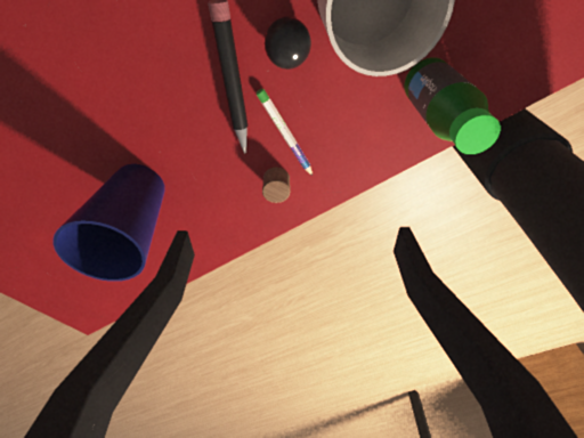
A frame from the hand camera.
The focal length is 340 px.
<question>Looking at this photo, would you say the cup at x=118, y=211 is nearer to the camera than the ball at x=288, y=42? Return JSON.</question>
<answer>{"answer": false}</answer>
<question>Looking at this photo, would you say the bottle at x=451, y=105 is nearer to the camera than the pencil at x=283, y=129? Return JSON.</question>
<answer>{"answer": true}</answer>
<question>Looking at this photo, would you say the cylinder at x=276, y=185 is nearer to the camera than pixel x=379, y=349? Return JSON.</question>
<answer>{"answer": true}</answer>
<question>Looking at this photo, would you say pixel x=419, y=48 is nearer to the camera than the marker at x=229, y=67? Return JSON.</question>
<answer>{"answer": true}</answer>
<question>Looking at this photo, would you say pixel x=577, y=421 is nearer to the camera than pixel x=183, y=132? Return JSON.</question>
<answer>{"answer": false}</answer>
